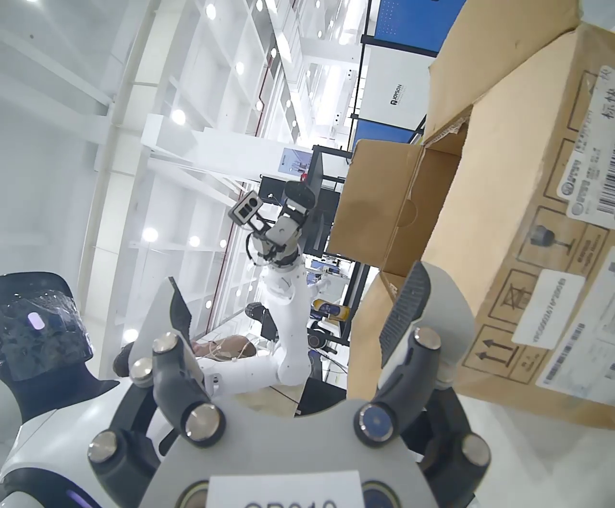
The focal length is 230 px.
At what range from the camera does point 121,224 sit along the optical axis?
3758 millimetres

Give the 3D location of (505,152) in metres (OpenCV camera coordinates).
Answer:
(0.143, -0.073, 0.152)

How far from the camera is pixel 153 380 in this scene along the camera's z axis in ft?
0.248

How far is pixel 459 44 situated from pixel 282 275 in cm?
44.4

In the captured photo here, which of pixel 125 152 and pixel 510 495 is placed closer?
pixel 510 495

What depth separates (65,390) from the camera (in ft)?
1.235

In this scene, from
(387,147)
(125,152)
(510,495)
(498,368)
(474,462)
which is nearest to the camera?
(474,462)

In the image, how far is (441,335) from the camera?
0.242 feet

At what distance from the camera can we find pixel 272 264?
0.477 meters

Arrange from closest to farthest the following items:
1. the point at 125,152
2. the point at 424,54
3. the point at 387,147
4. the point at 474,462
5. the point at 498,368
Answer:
the point at 474,462 < the point at 498,368 < the point at 387,147 < the point at 424,54 < the point at 125,152

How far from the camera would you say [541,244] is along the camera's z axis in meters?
0.128

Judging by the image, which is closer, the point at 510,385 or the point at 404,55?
the point at 510,385

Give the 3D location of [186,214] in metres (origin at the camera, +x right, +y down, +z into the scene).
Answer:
(-2.560, -0.925, 5.172)

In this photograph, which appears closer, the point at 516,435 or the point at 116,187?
the point at 516,435

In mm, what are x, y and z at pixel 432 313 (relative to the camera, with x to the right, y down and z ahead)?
(43, 19, 75)

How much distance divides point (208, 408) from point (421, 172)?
0.471m

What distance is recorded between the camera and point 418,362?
0.067 metres

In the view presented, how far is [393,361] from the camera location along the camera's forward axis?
0.242 feet

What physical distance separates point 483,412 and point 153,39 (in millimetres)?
5574

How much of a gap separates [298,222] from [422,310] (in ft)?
1.125

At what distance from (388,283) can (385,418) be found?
329 millimetres

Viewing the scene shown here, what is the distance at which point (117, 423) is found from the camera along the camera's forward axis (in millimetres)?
68

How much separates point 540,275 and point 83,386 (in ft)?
2.097
